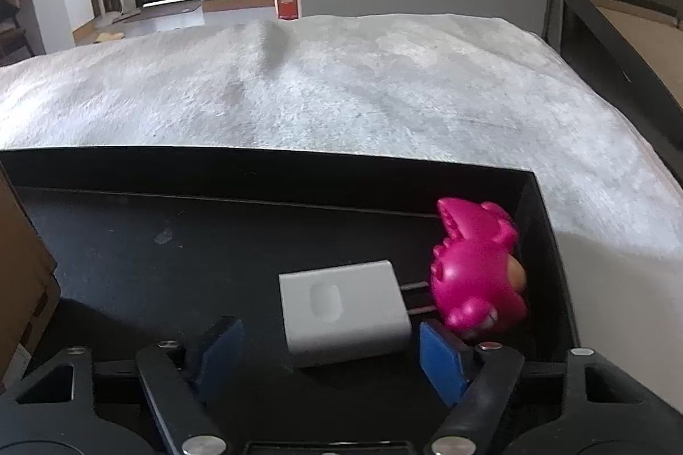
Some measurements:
pos of the pink toy relative to cam, x right, y down, z forward, in cm
(5.2, 2.0, 13.9)
so where's the white charger relative to the camera? x, y, z please, in cm, axes x right, y down, z forward.
(0.5, 3.1, 14.4)
